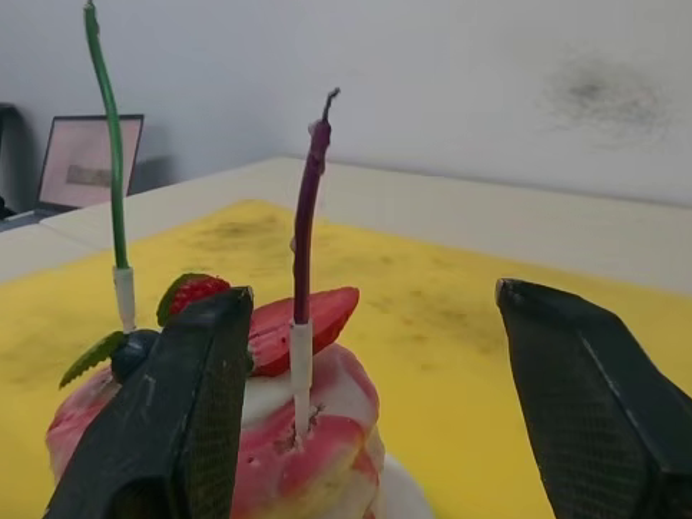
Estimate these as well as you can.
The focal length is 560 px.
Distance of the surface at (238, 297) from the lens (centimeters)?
10.3 cm

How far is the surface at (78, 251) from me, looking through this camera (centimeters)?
51.3 cm

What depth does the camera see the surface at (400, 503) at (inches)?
7.0 in

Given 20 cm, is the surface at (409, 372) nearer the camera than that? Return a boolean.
false

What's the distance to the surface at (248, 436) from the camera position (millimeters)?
122 mm

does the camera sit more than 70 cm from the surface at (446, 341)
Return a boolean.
false

